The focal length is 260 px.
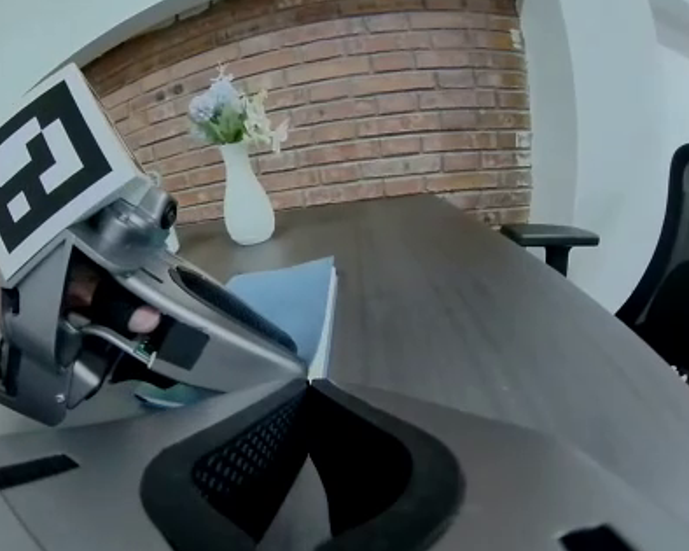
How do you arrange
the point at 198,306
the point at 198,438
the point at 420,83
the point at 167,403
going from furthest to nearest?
the point at 420,83
the point at 167,403
the point at 198,306
the point at 198,438

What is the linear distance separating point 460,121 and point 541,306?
25.66 inches

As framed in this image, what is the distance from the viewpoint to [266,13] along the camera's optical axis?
0.523 metres

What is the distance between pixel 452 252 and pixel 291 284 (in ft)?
0.769

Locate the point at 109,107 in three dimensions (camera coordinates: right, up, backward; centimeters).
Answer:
(-82.1, 58.4, -60.7)

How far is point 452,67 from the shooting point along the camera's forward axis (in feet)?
1.973

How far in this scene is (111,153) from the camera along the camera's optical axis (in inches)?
2.55

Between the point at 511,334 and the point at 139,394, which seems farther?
the point at 511,334

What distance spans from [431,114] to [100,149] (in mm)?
801

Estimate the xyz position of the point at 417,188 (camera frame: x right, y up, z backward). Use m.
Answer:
(0.220, 0.257, -0.756)

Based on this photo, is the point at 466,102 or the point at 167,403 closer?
the point at 167,403

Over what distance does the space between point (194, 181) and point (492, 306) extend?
34.11 inches

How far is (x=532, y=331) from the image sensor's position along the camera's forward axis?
0.708ft

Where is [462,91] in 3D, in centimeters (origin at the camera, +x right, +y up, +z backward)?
(35.2, 51.3, -63.1)

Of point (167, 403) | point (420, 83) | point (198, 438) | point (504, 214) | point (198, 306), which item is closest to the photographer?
point (198, 438)

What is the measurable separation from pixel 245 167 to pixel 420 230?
0.358 metres

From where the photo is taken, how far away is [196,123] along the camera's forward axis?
38.0 cm

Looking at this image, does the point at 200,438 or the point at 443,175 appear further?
the point at 443,175

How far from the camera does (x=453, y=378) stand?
18.8 cm

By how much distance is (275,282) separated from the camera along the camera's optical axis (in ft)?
1.087

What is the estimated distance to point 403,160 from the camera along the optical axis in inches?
28.38

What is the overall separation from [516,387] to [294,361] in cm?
15.7

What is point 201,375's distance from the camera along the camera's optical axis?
10.8 centimetres
